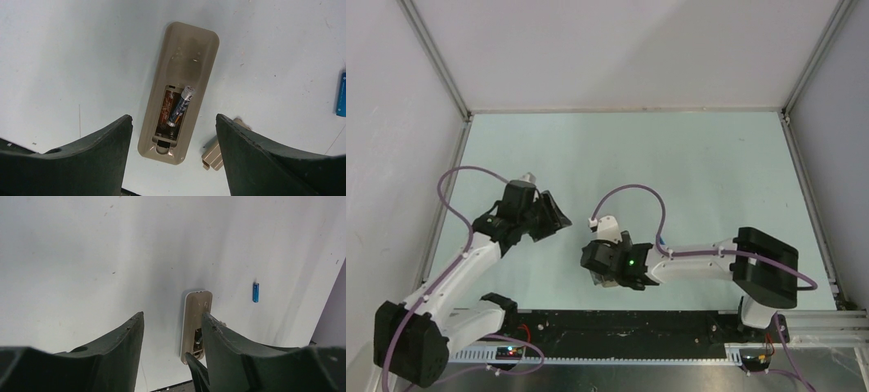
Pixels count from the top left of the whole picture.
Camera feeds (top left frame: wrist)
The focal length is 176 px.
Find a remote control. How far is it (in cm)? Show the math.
Position in the image: (180, 86)
Opposite edges: (159, 161), (195, 26)
Span in the image = √((195 - 159)² + (161 - 26)²) = 140 px
Real span ≈ 13.0 cm
Depth = focal length × real span / span in the image = 176 × 13.0 / 140 = 16.3 cm
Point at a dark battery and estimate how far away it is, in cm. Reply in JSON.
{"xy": [180, 105], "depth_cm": 15.6}
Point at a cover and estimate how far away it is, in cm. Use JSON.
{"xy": [213, 155], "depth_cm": 18.1}
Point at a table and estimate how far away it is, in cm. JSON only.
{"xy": [61, 61], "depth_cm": 17.7}
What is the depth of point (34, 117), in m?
0.189
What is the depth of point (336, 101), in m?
0.175
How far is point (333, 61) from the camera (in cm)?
16.8
